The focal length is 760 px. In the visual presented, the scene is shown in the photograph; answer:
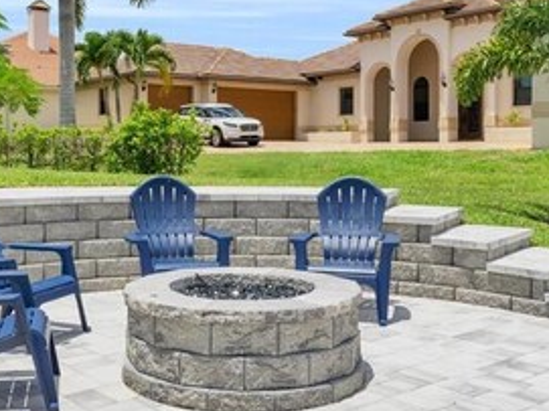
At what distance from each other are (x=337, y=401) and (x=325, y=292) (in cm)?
71

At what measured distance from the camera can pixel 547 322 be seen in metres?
7.15

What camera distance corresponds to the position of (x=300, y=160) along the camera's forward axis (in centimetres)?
1933

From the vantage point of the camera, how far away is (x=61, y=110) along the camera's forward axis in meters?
19.4

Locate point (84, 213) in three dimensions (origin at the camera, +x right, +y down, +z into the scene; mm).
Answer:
(-1964, 80, 7738)

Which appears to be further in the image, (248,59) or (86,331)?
(248,59)

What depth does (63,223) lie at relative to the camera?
7.63 meters

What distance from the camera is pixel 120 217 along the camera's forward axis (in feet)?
26.1

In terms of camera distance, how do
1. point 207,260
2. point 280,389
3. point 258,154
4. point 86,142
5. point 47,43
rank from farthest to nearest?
point 47,43, point 258,154, point 86,142, point 207,260, point 280,389

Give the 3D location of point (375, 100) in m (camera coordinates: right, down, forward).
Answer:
(4.01, -4.27, 30.88)

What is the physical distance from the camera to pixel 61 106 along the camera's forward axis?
19488mm

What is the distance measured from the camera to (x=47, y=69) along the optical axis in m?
33.5

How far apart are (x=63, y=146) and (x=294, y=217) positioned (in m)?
9.75

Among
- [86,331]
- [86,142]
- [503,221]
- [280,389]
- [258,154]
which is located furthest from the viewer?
[258,154]

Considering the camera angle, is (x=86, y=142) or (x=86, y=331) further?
(x=86, y=142)

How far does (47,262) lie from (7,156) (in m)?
11.0

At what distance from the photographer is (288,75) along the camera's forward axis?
3639 centimetres

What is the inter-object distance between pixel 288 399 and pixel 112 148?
11329 mm

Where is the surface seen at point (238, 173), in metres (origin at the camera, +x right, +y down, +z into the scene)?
(-0.87, -0.77, 17.65)

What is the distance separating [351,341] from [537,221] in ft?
22.6

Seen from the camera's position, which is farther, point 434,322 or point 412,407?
point 434,322

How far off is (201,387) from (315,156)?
1573 cm

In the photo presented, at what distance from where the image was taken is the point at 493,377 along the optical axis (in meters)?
5.52
